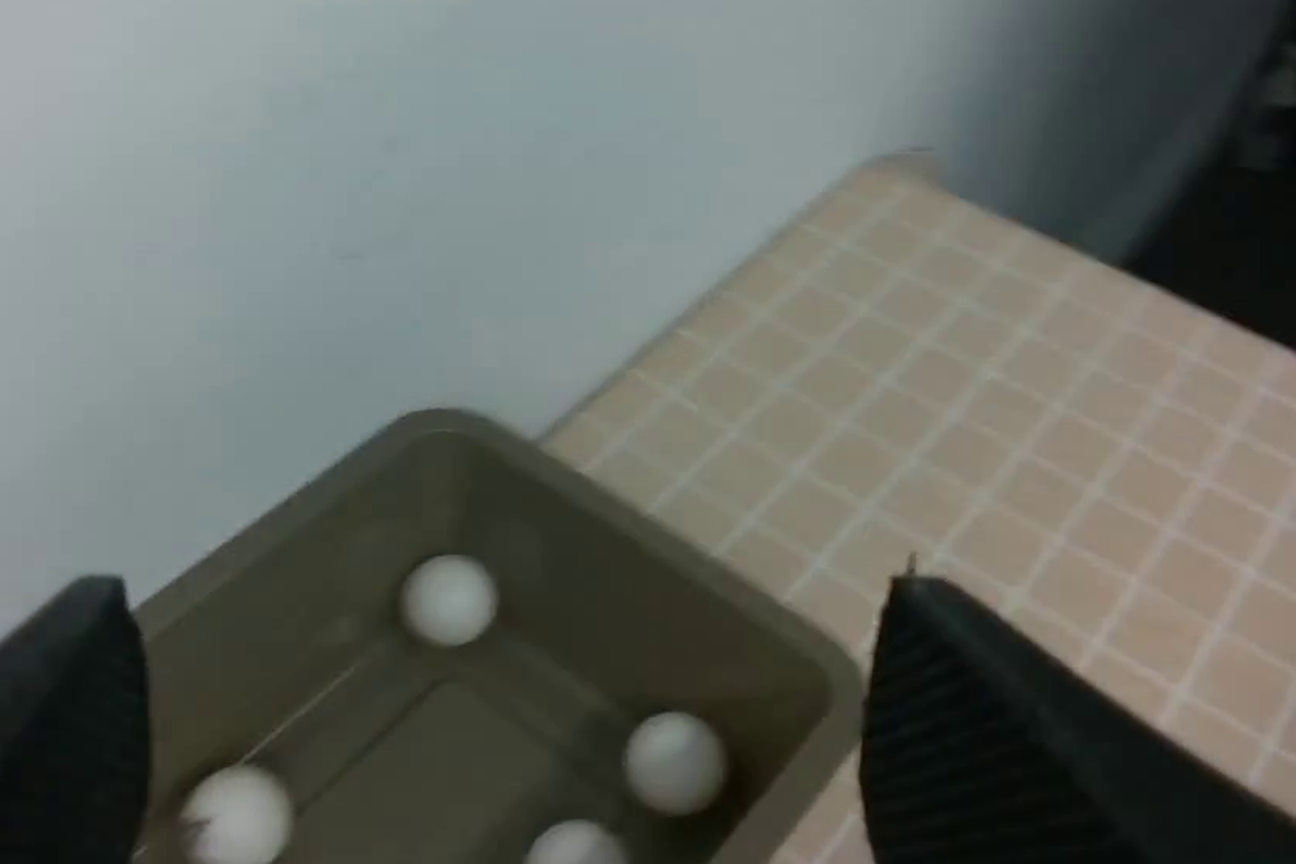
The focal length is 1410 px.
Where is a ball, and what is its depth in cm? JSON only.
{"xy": [447, 588], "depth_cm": 61.5}
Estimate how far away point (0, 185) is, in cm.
37.7
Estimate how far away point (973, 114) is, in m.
1.081
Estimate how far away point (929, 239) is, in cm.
90.0
